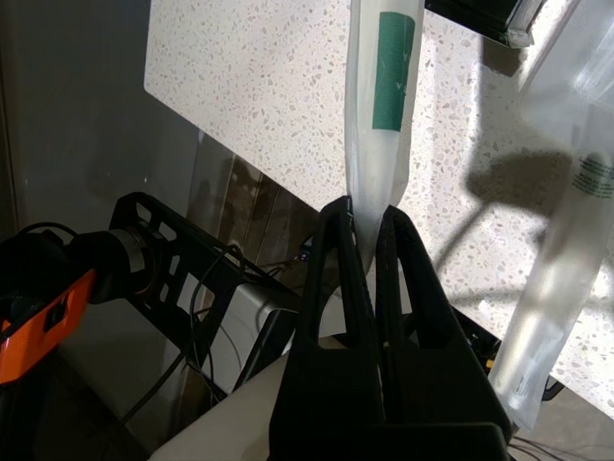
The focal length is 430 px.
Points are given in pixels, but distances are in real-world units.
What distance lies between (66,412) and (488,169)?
1723mm

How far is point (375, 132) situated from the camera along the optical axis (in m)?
0.12

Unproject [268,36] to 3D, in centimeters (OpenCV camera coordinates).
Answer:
(-2.9, -14.6, 32.9)

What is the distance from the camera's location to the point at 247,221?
810 millimetres

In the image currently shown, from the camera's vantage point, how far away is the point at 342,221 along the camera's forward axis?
120mm

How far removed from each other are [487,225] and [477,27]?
12.8 centimetres

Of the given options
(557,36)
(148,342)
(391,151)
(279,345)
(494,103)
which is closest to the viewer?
(391,151)

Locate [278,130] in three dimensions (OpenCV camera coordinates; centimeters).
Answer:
(-2.3, -8.1, 35.4)

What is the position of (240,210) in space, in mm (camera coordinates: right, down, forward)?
(-122, -36, 808)

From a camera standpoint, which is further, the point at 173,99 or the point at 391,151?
the point at 173,99

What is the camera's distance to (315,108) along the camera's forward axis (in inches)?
12.82

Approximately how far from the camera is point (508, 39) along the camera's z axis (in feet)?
0.63

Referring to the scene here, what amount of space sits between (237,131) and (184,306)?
0.29 meters

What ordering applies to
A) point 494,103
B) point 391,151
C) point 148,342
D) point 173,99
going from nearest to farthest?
point 391,151
point 494,103
point 173,99
point 148,342

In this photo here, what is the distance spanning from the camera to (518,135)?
0.25 m

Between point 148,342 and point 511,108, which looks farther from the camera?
point 148,342

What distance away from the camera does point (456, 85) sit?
261 mm

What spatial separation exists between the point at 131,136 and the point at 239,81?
0.81m

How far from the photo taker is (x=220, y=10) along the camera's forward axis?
34.8cm

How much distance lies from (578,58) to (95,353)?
5.230 feet

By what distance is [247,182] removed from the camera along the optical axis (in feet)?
2.51

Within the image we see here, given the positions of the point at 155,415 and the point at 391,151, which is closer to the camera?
the point at 391,151

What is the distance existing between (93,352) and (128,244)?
1.12 metres
